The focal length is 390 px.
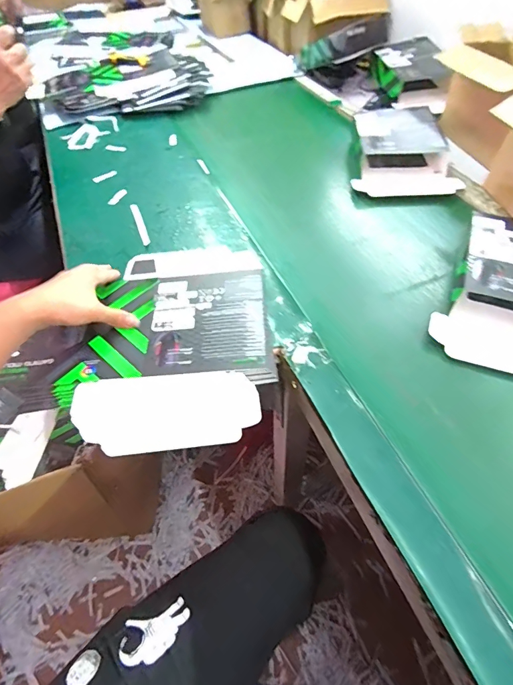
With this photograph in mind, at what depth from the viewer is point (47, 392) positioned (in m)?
0.483

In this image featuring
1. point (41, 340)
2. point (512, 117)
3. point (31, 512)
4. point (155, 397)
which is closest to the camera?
point (155, 397)

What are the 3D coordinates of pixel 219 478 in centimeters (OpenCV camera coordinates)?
(-11.4, 41.4, 119.8)

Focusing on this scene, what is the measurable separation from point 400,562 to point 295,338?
0.274 m

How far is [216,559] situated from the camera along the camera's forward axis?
564mm

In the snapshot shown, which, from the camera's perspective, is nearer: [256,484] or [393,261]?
[393,261]

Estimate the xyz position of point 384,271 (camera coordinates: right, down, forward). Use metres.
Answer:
(0.200, -0.111, 0.615)

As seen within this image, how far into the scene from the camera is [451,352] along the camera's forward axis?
19.73 inches

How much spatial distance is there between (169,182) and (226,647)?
789 millimetres

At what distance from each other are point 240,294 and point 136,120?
2.464 ft

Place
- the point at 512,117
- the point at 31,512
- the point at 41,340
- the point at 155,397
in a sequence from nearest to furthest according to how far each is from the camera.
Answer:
1. the point at 155,397
2. the point at 41,340
3. the point at 512,117
4. the point at 31,512

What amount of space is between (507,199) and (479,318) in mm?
324

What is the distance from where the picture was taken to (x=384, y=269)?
0.616 metres

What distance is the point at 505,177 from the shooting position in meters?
0.697

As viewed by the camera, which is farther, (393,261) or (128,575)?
(128,575)

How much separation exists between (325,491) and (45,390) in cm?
87.5

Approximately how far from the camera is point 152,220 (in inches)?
28.43

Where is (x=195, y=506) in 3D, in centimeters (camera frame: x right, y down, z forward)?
(-17.8, 47.7, 114.2)

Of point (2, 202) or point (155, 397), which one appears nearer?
point (155, 397)

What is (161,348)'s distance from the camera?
50.6cm

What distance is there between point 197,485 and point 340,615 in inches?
19.79

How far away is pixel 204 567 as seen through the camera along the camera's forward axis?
1.832 feet

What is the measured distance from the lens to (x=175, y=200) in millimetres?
764
